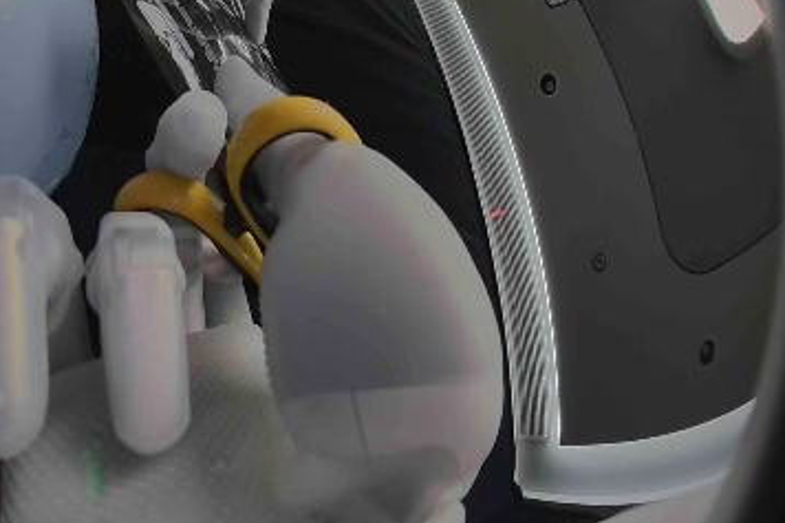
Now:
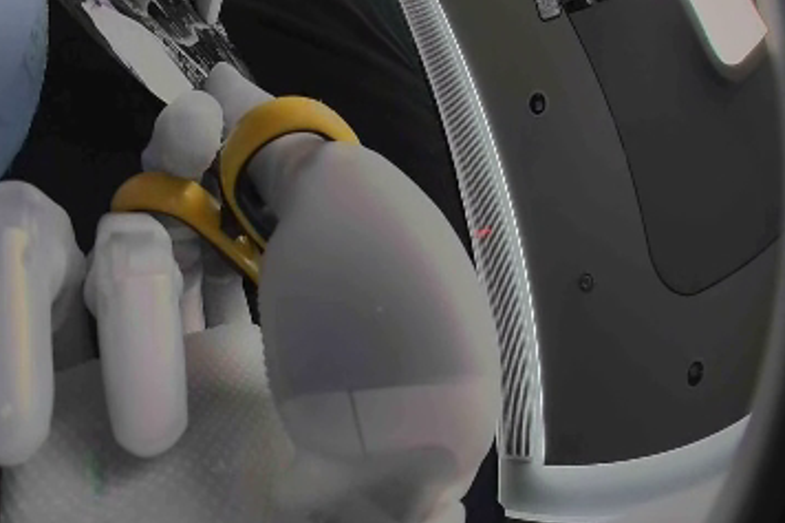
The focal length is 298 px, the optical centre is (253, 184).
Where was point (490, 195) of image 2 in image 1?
[503, 176]
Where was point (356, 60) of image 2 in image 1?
[366, 46]
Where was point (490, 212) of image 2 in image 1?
[503, 193]
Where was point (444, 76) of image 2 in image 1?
[454, 58]
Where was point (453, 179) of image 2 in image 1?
[465, 161]
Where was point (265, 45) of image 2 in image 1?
[277, 36]
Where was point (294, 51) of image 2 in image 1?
[305, 41]
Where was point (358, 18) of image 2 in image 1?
[367, 4]
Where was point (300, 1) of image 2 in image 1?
out of view
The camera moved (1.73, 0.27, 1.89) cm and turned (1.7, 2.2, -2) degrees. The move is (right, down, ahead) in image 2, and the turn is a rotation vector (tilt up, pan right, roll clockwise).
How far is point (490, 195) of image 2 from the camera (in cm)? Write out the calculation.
In image 1: (503, 176)
Lens distortion: too large to triangulate
Depth by eye ≈ 109.2 cm
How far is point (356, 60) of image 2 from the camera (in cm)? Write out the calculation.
In image 1: (366, 46)
Lens distortion: too large to triangulate
Depth by eye ≈ 115.9 cm
